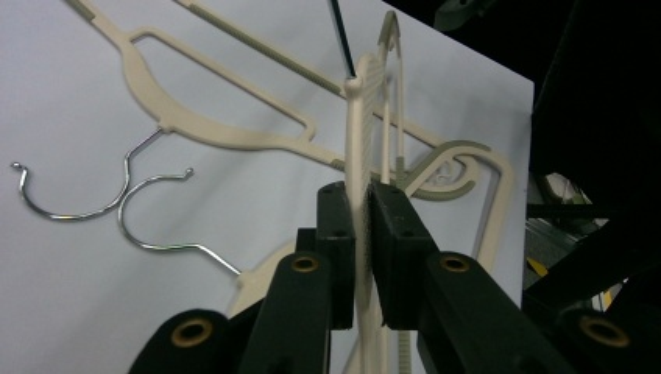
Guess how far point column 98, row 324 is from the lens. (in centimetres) I'd estimate 14.7 centimetres.
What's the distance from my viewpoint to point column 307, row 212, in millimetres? Close to 214 millimetres.
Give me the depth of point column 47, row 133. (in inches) Around 7.4 inches.
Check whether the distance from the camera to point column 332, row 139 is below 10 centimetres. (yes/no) No.
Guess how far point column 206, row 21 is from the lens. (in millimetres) It's 290 millimetres away.
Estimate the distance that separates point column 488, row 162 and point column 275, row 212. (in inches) Somewhere around 8.0 inches.
